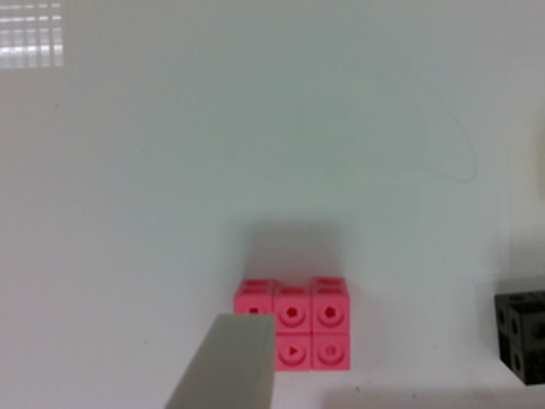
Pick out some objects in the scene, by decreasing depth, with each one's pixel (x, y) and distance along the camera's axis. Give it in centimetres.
- black cube block: [504, 343]; 32.1 cm
- black cube block: [502, 302]; 31.8 cm
- pink cube block: [330, 351]; 29.5 cm
- pink cube block: [293, 353]; 29.5 cm
- pink cube block: [291, 304]; 29.3 cm
- pink cube block: [330, 304]; 29.3 cm
- pink cube block: [253, 296]; 29.2 cm

